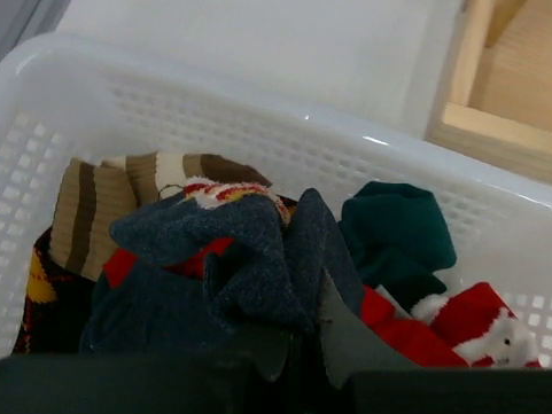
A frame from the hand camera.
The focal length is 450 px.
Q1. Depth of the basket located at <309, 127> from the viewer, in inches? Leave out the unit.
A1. 9.6

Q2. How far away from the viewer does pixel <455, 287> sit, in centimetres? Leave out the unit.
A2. 30.4

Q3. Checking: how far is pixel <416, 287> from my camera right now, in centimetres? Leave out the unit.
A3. 27.8

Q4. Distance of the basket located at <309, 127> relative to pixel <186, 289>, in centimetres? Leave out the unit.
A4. 10.7

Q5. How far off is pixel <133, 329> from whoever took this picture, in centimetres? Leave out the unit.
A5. 23.3

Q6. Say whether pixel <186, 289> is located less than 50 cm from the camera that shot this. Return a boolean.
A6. True

